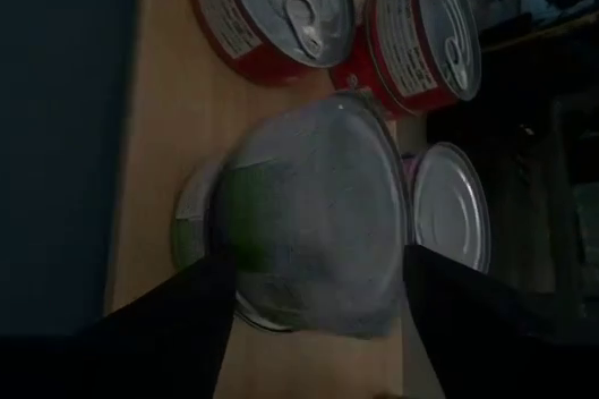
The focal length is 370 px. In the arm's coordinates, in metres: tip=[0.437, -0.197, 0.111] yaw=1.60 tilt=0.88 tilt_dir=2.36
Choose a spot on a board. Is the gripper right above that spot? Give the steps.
Board: at (152, 161)
Going straight down, the gripper lands at: (319, 259)
Error right in the image ≈ -0.025 m
Error up in the image ≈ 0.042 m
Image right, in the arm's axes = (cos(yaw), sin(yaw)) = (cos(1.60), sin(1.60)) = (-0.029, 1.000)
Image up, in the arm's axes = (-sin(yaw), cos(yaw)) = (-1.000, -0.029)
Move = error right × image right + error up × image up = -0.025 × (-0.029, 1.000) + 0.042 × (-1.000, -0.029) = (-0.041, -0.026) m
Goal = tip + move = (0.437, -0.197) + (-0.041, -0.026) = (0.396, -0.223) m
Distance to move = √((-0.041)² + (-0.026)²) = 0.049 m
Lined up (within 0.02 m)? 0.049 ≥ 0.02, so no
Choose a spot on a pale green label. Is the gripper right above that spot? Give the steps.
Pale green label: at (250, 218)
Going straight down, the gripper lands at: (319, 259)
Error right in the image ≈ -0.015 m
Error up in the image ≈ 0.012 m
Image right, in the arm's axes = (cos(yaw), sin(yaw)) = (cos(1.60), sin(1.60)) = (-0.029, 1.000)
Image up, in the arm's axes = (-sin(yaw), cos(yaw)) = (-1.000, -0.029)
Move = error right × image right + error up × image up = -0.015 × (-0.029, 1.000) + 0.012 × (-1.000, -0.029) = (-0.012, -0.015) m
Goal = tip + move = (0.437, -0.197) + (-0.012, -0.015) = (0.425, -0.212) m
Distance to move = √((-0.012)² + (-0.015)²) = 0.019 m
Lined up (within 0.02 m)? 0.019 < 0.02, so yes
